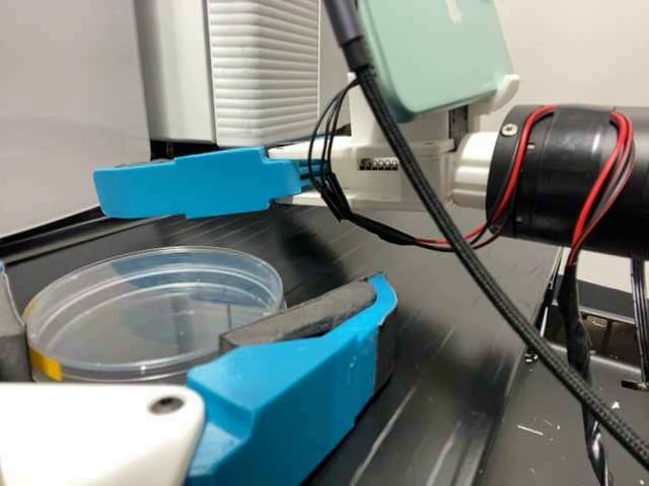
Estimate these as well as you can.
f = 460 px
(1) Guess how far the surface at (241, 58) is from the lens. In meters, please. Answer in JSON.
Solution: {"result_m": 0.352}
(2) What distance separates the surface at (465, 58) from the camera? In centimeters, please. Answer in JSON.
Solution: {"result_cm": 17.8}
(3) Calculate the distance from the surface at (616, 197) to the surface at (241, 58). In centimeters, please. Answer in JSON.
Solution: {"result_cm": 28.6}
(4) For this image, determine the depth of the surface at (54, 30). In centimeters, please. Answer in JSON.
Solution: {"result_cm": 27.8}
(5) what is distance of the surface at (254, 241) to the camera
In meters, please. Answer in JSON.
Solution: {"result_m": 0.293}
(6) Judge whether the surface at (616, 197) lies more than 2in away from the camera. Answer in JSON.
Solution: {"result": true}
